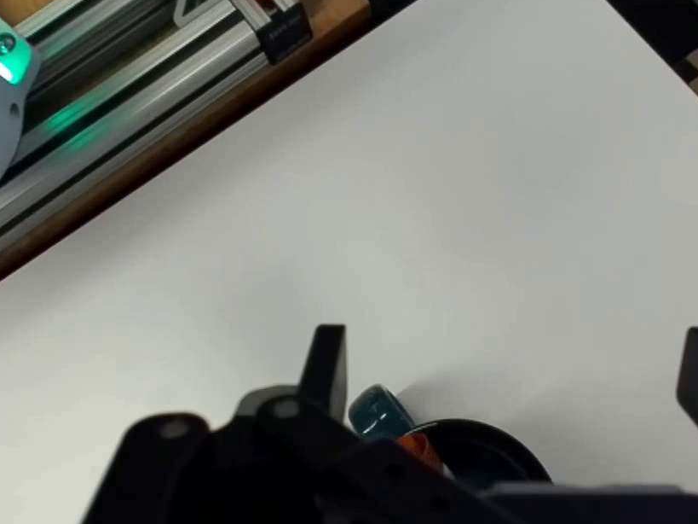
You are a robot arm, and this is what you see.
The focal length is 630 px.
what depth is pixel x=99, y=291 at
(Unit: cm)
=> 44.3 cm
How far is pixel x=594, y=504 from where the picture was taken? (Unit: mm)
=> 90 mm
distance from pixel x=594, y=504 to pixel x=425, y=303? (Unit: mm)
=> 320 mm
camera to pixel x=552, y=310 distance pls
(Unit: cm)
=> 39.7 cm
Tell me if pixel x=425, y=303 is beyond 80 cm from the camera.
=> No
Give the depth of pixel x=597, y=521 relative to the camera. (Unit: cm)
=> 8.6 cm
